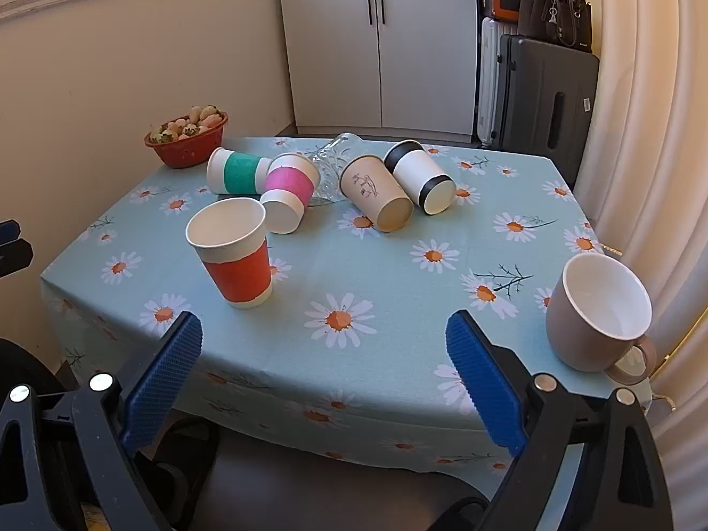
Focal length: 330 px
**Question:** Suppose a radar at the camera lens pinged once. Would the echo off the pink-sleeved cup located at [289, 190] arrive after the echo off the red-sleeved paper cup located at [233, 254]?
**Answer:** Yes.

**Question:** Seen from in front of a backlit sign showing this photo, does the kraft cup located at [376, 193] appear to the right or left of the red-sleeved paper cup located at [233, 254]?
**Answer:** Right.

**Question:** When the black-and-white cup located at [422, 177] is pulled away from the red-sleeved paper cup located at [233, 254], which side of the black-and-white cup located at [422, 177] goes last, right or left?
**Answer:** Left.

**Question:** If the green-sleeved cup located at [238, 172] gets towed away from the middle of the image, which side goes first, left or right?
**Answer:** Left.

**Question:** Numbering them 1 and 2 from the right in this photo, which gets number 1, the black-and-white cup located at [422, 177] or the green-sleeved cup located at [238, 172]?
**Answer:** The black-and-white cup.

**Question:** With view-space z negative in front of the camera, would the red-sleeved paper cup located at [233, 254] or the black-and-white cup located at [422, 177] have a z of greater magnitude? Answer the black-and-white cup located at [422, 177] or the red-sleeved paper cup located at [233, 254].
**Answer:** The black-and-white cup.

